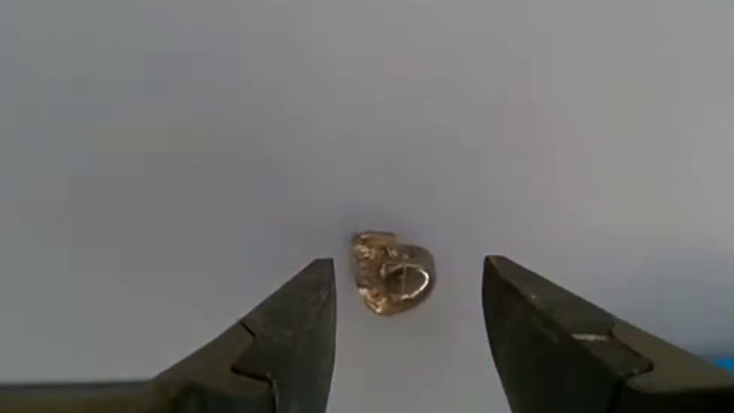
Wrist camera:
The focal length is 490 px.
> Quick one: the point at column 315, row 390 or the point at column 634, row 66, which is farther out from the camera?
From the camera's viewpoint, the farther of the point at column 634, row 66 and the point at column 315, row 390 is the point at column 634, row 66.
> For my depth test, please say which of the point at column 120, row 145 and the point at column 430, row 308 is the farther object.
Ranking the point at column 120, row 145 and the point at column 430, row 308 by depth, the farther comes out as the point at column 430, row 308.
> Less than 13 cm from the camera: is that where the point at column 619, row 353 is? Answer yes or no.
Yes.
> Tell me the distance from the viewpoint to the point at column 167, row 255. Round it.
The estimated depth of the point at column 167, row 255 from the camera is 12 cm.
